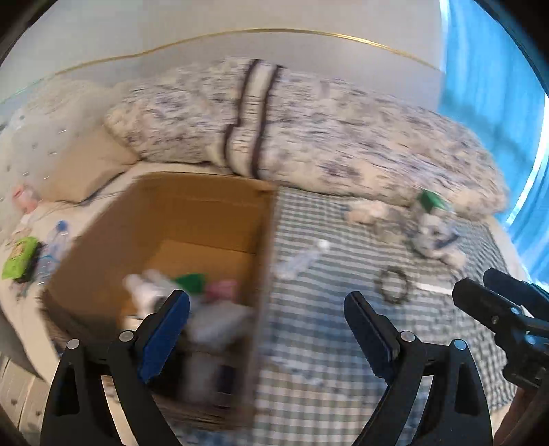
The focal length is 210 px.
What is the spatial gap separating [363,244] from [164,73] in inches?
40.06

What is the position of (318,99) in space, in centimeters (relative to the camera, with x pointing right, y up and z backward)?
(19.1, 50.2, -65.1)

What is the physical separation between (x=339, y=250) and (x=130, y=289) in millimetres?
375

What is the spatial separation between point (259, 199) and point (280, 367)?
8.89 inches

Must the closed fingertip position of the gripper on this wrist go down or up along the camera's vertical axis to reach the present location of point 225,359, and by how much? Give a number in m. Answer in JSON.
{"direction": "down", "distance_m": 0.094}

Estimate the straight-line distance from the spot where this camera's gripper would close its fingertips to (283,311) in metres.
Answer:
0.181

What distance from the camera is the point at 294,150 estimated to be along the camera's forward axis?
53.5cm

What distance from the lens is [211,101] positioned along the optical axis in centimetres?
66.9

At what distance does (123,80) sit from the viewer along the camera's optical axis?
0.855m

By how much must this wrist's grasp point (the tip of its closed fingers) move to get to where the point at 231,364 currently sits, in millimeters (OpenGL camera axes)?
(-36, -100, -58)

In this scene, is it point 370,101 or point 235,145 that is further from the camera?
point 370,101

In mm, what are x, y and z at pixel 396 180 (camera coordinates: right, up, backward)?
(342, 143, -469)

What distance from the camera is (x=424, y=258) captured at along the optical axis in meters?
0.363

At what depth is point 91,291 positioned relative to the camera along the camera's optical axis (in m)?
0.198

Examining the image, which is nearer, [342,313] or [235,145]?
[342,313]

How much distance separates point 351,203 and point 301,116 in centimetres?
41.8

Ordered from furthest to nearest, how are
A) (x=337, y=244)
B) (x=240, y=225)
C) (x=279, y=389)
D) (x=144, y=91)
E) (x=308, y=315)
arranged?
1. (x=144, y=91)
2. (x=337, y=244)
3. (x=240, y=225)
4. (x=308, y=315)
5. (x=279, y=389)

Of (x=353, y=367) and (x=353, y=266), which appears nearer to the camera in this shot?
(x=353, y=367)

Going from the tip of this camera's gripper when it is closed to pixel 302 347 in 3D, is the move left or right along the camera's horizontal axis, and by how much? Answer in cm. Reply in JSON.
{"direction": "right", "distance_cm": 4.8}

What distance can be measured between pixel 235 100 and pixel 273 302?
27.91 inches

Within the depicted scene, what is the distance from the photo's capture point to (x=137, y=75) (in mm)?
947

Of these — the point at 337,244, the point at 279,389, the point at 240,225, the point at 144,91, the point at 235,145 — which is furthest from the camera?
the point at 144,91

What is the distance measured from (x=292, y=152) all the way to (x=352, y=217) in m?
0.231

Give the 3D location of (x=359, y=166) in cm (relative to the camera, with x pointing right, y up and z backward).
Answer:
(24.2, 17.9, -49.2)

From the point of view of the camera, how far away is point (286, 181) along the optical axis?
0.520 metres

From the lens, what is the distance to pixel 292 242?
399 mm

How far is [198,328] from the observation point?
18.3 cm
